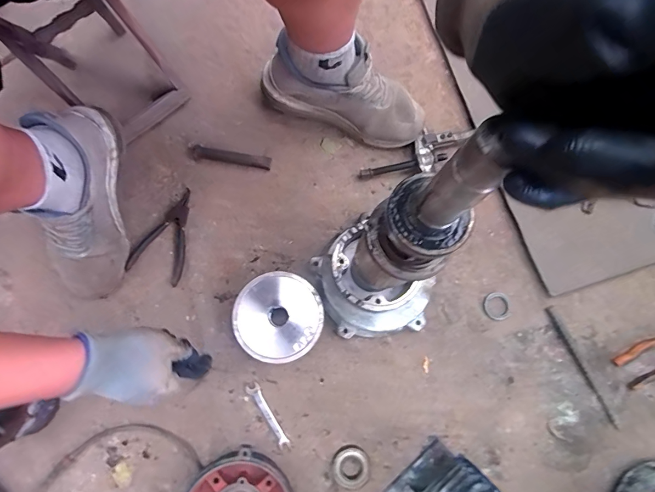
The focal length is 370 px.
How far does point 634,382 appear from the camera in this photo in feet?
2.066

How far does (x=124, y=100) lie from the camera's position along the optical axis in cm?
72.0

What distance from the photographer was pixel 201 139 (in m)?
0.692

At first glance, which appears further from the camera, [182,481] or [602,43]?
[182,481]

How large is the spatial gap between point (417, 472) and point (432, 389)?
12.8cm

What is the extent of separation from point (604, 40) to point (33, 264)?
81.7 cm

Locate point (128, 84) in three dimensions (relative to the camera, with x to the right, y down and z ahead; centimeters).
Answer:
(-39.0, -31.7, 72.6)

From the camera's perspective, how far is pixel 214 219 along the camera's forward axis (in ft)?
2.191

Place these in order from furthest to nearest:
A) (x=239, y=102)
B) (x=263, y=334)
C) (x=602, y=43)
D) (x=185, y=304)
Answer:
(x=239, y=102) → (x=185, y=304) → (x=263, y=334) → (x=602, y=43)

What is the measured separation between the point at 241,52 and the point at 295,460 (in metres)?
0.761

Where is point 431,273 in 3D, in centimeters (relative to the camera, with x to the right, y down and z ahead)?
(9.9, 2.6, 35.1)

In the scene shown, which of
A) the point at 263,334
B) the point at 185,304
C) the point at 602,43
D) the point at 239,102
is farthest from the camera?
the point at 239,102

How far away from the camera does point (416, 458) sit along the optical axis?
0.599 metres

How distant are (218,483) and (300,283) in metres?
0.321

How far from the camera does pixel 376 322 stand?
0.585 metres

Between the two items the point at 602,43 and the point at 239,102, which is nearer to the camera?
the point at 602,43

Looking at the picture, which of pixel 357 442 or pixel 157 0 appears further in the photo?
pixel 157 0

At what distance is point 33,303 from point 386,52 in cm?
79.8

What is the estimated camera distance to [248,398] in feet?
1.996

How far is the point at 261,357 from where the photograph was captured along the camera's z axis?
568 millimetres

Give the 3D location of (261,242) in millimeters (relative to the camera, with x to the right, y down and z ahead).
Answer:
(-117, -6, 663)

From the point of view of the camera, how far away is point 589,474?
0.603 metres

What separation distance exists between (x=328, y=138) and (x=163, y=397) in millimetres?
509
